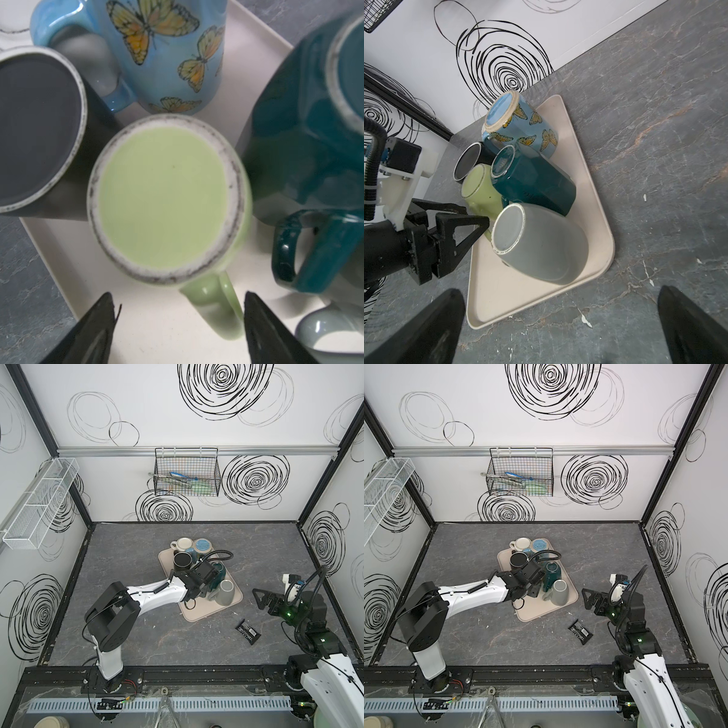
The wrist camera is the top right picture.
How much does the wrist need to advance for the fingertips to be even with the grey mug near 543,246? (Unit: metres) 0.098 metres
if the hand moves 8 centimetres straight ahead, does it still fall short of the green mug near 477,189 yes
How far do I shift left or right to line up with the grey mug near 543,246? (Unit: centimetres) 1.5 centimetres to the left
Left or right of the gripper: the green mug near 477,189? left
